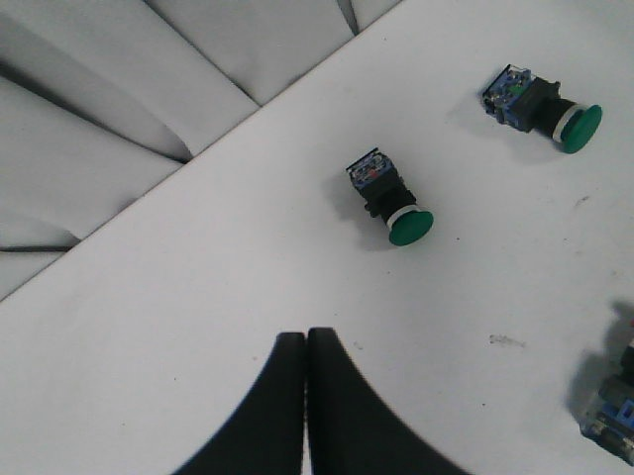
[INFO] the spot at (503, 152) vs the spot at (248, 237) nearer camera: spot at (503, 152)
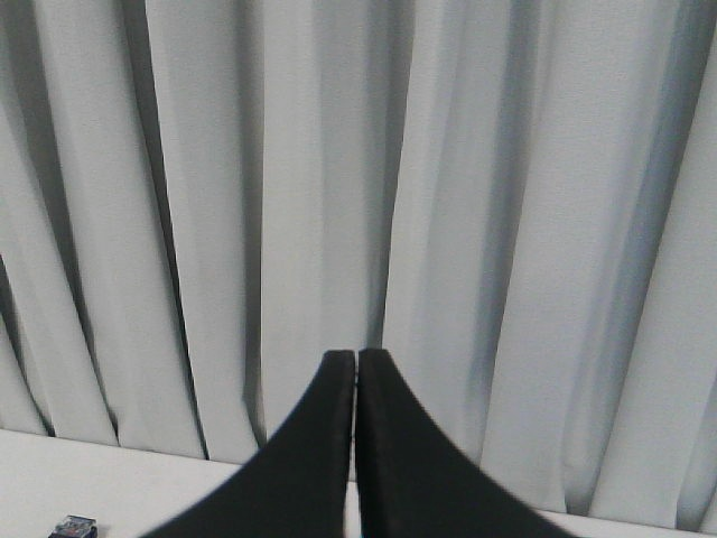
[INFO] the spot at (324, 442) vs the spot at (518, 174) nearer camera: spot at (324, 442)
